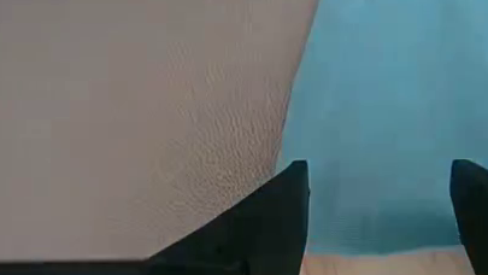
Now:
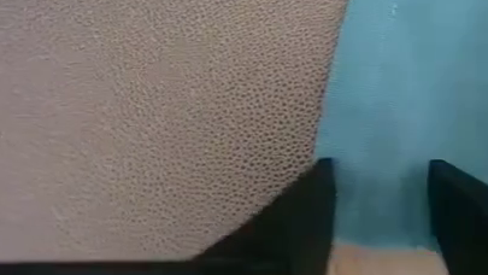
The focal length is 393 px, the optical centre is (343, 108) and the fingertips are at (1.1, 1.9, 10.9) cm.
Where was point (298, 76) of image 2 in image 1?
[262, 97]
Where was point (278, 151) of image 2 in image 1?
[246, 165]
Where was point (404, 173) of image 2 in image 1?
[361, 182]
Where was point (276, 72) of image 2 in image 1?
[245, 95]
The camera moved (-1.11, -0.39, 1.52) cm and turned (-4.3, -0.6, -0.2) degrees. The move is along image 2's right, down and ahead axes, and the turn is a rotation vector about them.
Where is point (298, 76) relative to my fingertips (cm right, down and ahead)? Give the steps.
In image 1: (262, 97)
Lens distortion: small
Without the rotation = (262, 97) rotated by (4.3, 0.6, 0.2) degrees = (266, 67)
Disparity in x = 266 − 298 = -32 px
Pixels from centre = 266 − 343 = -77 px
Depth = (focal length × move right − pixels from centre × move ahead) ÷ disparity = (393 × (-1.11) − (-77) × 1.52) ÷ (-32) = (-436.23 − (-117.04)) ÷ (-32) = -319.19 ÷ (-32) = 10.0 cm
Right of the camera = (x − centre x) × depth ÷ focal length = (298 − 343) × 10.0 ÷ 393 = -1.1 cm
Down from the camera = (y − centre y) × depth ÷ focal length = (76 − 108) × 10.0 ÷ 393 = -0.8 cm
Offset = (right, down, depth) − fingertips = (-1.1, -0.8, 10.0) − (1.1, 1.9, 10.9) = (-2.2, -2.7, -0.9) cm
If I closed now, would that point be between the fingertips? no
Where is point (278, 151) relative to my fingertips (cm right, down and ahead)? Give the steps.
In image 1: (246, 165)
Lens distortion: small
Without the rotation = (246, 165) rotated by (4.3, 0.6, 0.2) degrees = (251, 135)
Disparity in x = 251 − 278 = -27 px
Pixels from centre = 251 − 343 = -92 px
Depth = (focal length × move right − pixels from centre × move ahead) ÷ disparity = (393 × (-1.11) − (-92) × 1.52) ÷ (-27) = (-436.23 − (-139.84)) ÷ (-27) = -296.39 ÷ (-27) = 11.0 cm
Right of the camera = (x − centre x) × depth ÷ focal length = (278 − 343) × 11.0 ÷ 393 = -1.8 cm
Down from the camera = (y − centre y) × depth ÷ focal length = (151 − 108) × 11.0 ÷ 393 = 1.2 cm
Offset = (right, down, depth) − fingertips = (-1.8, 1.2, 11.0) − (1.1, 1.9, 10.9) = (-2.9, -0.7, 0.1) cm
If I closed now, would that point be between the fingertips? maybe
